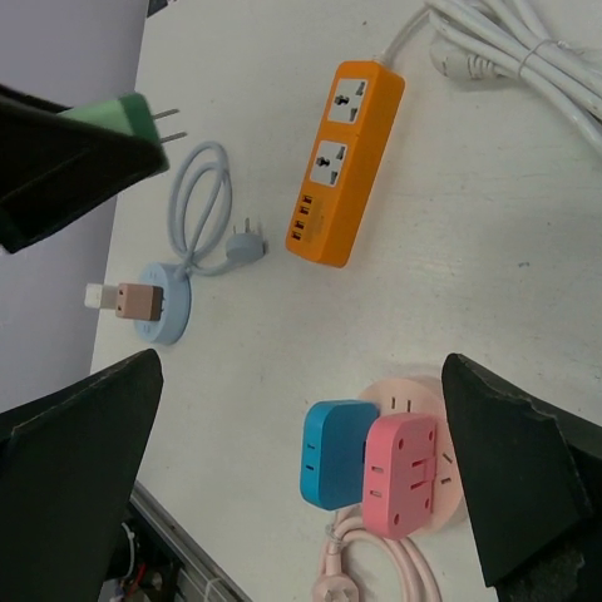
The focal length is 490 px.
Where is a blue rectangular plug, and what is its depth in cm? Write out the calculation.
Position in the image: (336, 425)
Opposite edges: (324, 508), (344, 400)
Apparent size = √((344 - 324)² + (508 - 400)²) = 110 px
Physical size ≈ 6.5 cm
Depth = focal length · physical size / apparent size = 490 · 6.5 / 110 = 29.0 cm
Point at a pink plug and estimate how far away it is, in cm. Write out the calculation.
Position in the image: (400, 444)
Opposite edges: (395, 539), (403, 413)
Apparent size = √((403 - 395)² + (539 - 413)²) = 126 px
Physical size ≈ 6.7 cm
Depth = focal length · physical size / apparent size = 490 · 6.7 / 126 = 26.1 cm
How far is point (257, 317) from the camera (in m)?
0.491
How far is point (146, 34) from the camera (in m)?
0.772
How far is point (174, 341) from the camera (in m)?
0.604
